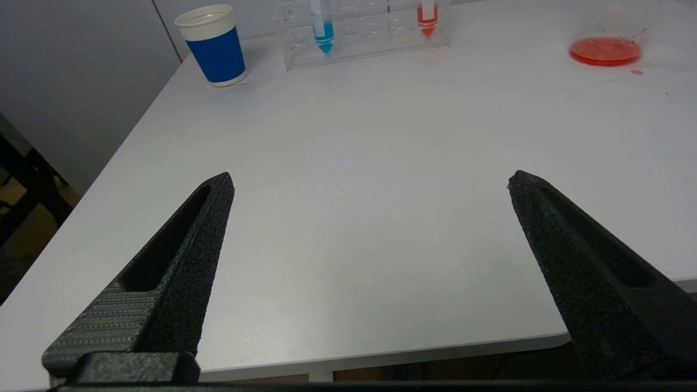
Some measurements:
Looking at point (417,313) and point (420,152), what sits nearer the lens is point (417,313).
Measured from the camera, point (166,56) is 26.9 in away.
From the viewpoint of this photo, point (534,130) is 13.2 in away.
Along the camera's viewing axis, point (466,200) is 11.1 in out.
Point (466,200) and point (166,56) sit about 26.0 in from each other.
Looking through the camera, point (439,328) is about 8.3 in away.
